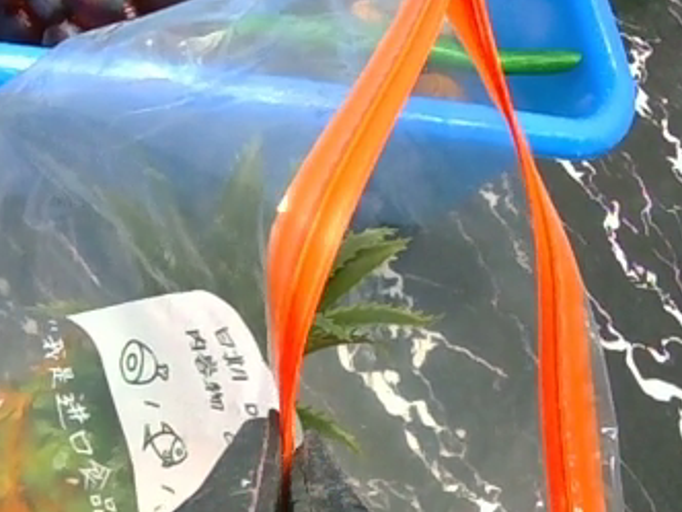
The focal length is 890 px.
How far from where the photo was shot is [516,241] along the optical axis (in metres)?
0.50

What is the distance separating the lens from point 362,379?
0.42 metres

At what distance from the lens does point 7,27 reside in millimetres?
352

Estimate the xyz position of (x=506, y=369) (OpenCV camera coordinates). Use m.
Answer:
(0.084, 0.059, 0.457)

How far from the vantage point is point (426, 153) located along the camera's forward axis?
377mm

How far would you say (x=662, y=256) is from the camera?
0.54 meters

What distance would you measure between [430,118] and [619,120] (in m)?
0.09

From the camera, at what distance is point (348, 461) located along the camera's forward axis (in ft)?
1.31

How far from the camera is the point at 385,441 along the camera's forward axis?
0.41 meters

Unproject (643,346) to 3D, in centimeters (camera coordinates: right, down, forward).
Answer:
(16.8, 5.1, 49.8)

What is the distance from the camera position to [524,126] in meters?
0.36

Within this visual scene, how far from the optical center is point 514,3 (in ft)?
1.47

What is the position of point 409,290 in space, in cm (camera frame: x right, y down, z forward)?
(3.5, 1.9, 45.5)
